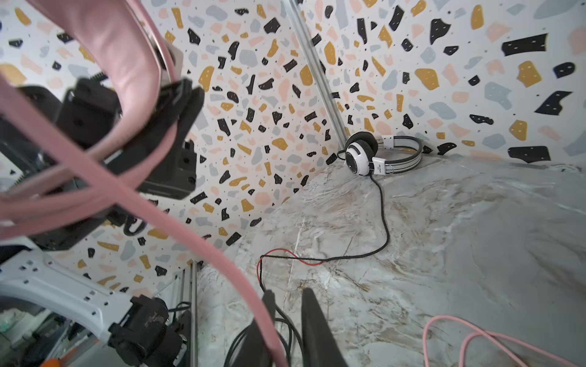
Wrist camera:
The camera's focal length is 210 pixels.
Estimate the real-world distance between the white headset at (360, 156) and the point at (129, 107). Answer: 0.538 meters
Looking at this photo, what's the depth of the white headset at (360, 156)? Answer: 0.577 meters
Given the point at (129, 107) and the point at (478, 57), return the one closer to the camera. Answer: The point at (129, 107)
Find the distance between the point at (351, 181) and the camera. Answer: 0.638 meters
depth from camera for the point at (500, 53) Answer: 0.365 meters
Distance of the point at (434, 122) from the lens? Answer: 0.533 meters
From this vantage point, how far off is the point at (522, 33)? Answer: 0.333 meters
